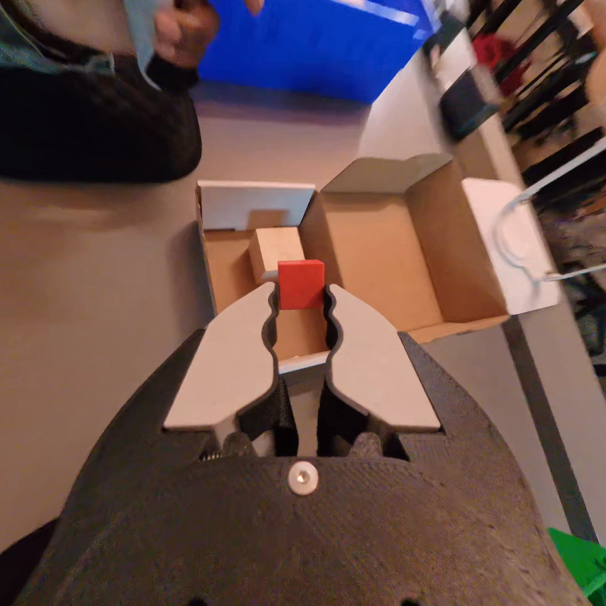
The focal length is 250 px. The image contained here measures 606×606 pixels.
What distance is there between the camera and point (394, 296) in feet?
0.780

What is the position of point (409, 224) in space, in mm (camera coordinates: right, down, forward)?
(111, -81, 264)

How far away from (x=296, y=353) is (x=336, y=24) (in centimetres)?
33.2

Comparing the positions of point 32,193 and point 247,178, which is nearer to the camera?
point 32,193

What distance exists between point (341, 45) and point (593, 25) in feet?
5.381

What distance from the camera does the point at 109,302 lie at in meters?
0.203

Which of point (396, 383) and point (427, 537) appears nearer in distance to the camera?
point (427, 537)

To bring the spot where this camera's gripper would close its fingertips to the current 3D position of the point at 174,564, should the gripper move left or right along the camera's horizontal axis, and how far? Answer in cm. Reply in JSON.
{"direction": "left", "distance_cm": 2.0}

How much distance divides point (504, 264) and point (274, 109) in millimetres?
401

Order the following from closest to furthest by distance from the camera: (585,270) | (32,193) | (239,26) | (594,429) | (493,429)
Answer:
(493,429)
(32,193)
(239,26)
(585,270)
(594,429)

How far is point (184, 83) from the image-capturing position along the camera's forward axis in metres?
0.172

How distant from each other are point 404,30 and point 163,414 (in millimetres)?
419

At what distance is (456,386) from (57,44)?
0.284m

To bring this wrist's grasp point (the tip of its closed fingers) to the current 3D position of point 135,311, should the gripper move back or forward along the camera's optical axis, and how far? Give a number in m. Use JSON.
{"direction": "forward", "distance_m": 0.063}

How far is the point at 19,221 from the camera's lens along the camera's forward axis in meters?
0.193

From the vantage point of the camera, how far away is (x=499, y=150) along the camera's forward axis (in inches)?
18.97

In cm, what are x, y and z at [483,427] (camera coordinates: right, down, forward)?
(4.5, 3.1, 6.3)

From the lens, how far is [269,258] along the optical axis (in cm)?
21.8

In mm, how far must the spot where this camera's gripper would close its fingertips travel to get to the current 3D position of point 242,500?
108

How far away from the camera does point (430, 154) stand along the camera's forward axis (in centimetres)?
22.7

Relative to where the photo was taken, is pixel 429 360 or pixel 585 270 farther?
pixel 585 270

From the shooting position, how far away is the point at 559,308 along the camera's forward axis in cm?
43.1

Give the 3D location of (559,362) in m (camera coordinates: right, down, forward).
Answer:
(0.401, 0.092, 0.397)

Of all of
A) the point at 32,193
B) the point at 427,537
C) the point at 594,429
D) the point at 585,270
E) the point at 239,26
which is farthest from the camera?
the point at 594,429

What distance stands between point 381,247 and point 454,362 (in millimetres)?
188

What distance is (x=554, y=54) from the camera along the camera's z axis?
8.790 ft

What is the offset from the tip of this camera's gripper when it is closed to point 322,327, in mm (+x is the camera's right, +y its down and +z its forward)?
(20, 34, 118)
